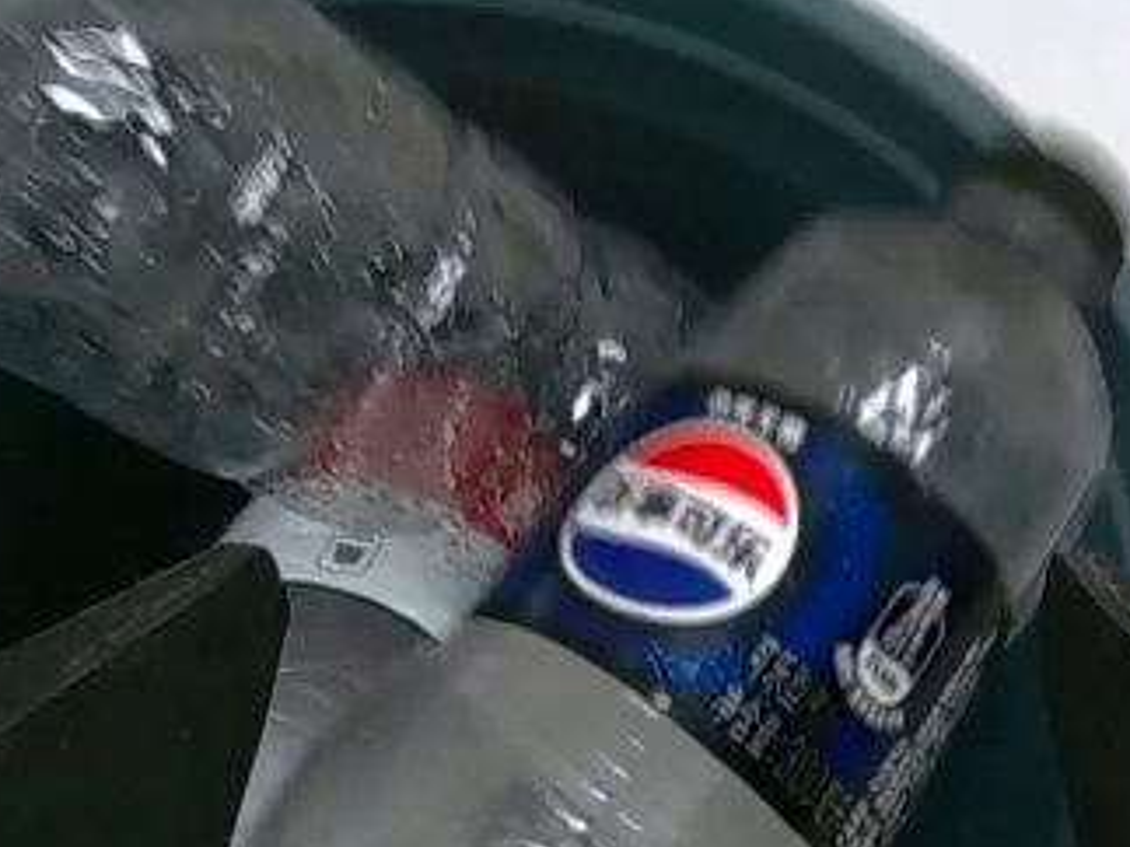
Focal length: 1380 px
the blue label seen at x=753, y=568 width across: 0.057 meters.
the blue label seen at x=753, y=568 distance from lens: 0.167 meters.
